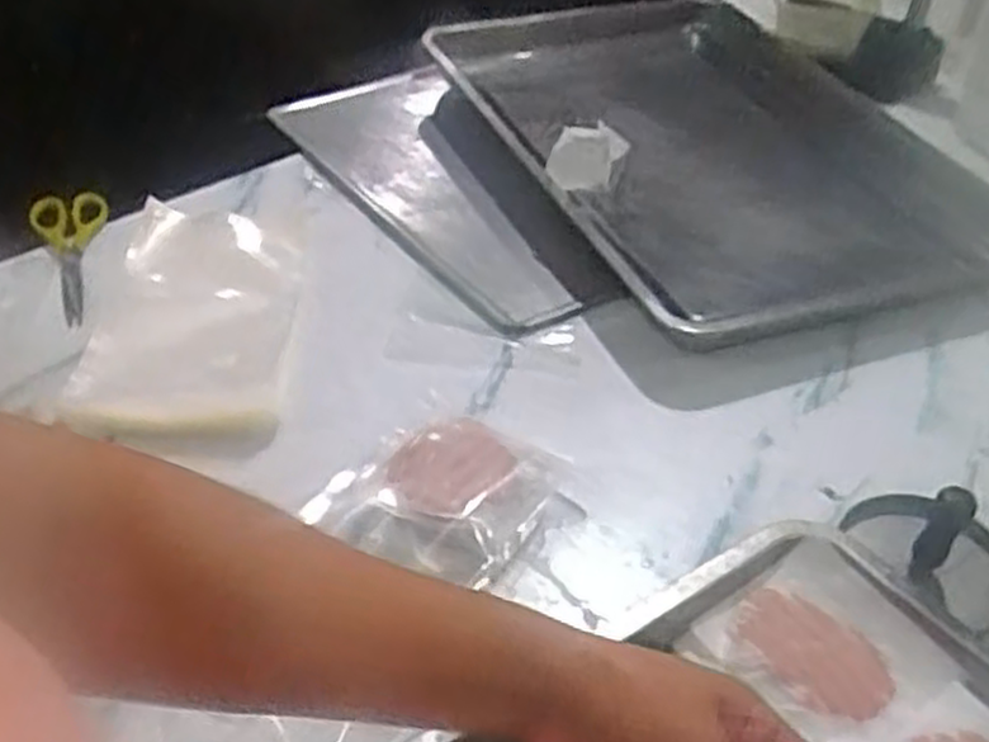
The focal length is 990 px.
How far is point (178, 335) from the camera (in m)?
0.775
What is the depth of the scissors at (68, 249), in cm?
85.4
